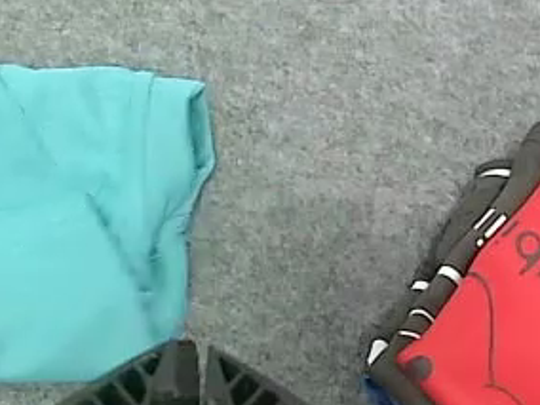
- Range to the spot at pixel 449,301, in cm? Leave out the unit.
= 32.8
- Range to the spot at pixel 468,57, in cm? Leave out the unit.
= 44.1
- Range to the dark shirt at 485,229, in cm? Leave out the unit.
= 35.5
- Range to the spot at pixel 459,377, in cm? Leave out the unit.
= 31.2
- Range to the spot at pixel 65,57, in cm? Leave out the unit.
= 36.6
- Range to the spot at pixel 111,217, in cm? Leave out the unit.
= 33.9
